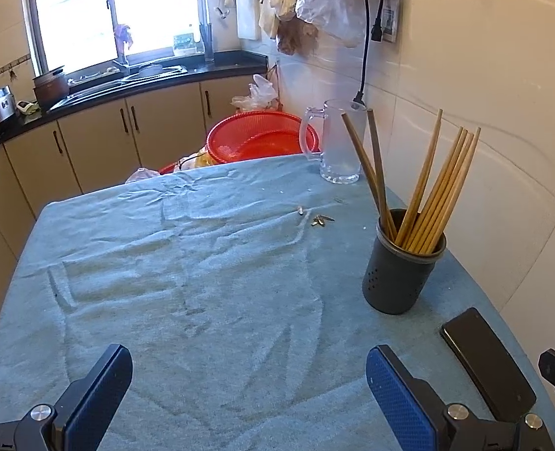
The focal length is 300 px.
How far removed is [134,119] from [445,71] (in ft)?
4.386

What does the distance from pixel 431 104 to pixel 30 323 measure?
792mm

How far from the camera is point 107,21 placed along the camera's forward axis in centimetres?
140.3

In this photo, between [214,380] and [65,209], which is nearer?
[214,380]

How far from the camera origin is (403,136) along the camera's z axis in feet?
2.111

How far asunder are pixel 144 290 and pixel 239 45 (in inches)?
72.95

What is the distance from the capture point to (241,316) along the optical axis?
1.084ft

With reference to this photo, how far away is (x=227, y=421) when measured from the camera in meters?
0.232

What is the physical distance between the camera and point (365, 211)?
1.649 ft

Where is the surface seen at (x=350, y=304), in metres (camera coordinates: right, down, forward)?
(0.089, 0.093, 0.348)

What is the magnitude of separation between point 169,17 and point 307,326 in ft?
6.685

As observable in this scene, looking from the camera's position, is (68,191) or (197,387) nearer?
(197,387)

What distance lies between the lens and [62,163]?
126.4 centimetres

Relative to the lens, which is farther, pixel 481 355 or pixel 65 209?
pixel 65 209

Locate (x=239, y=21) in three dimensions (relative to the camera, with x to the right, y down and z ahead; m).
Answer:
(-0.183, -1.198, 1.462)

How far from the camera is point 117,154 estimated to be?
137.4 cm

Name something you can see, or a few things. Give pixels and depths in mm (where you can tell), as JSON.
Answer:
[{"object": "blue cloth", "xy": [179, 304], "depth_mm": 338}, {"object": "glass mug", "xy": [336, 144]}]

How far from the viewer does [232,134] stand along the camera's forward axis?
39.32 inches
